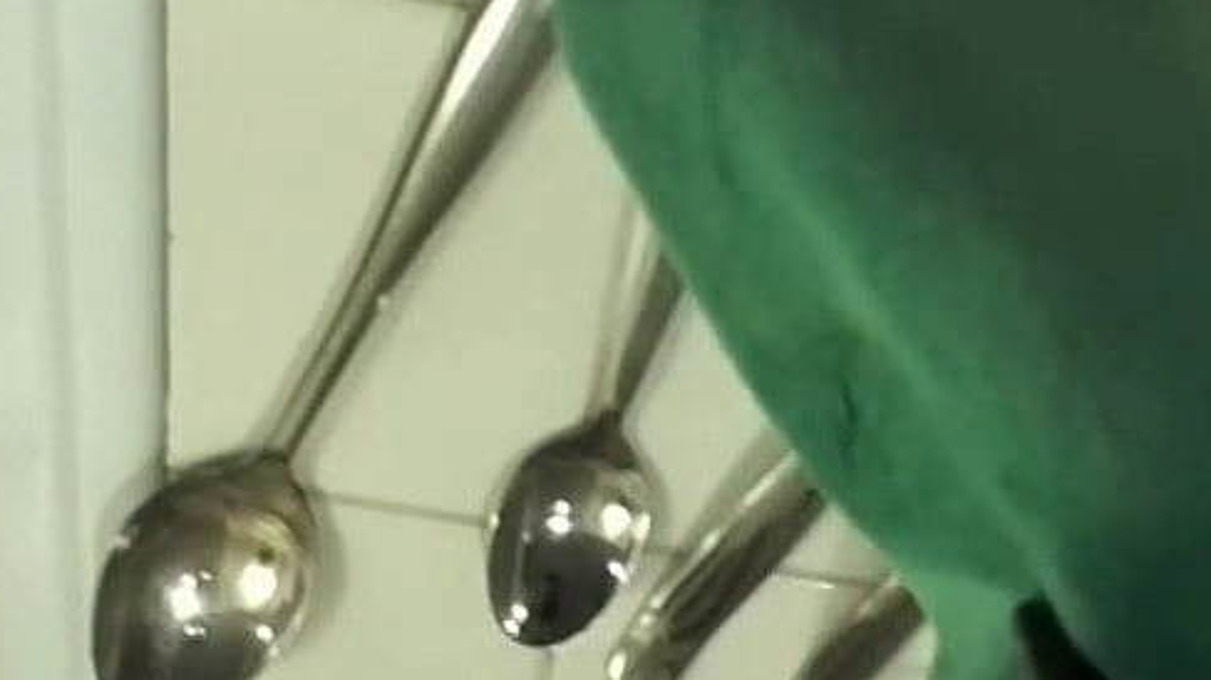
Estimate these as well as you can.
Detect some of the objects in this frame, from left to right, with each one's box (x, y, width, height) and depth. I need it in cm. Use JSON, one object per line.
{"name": "metal spoon", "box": [486, 248, 196, 400], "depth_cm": 35.5}
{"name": "silver cutlery handle", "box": [596, 238, 86, 176], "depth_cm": 33.7}

